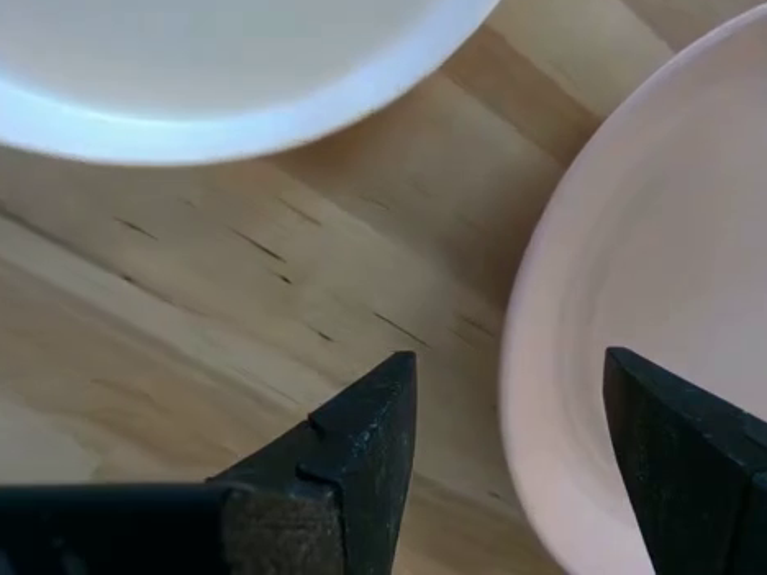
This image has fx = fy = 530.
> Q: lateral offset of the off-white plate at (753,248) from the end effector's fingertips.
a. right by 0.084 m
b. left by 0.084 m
a
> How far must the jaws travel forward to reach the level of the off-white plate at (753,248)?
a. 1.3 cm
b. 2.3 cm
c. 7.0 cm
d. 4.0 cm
c
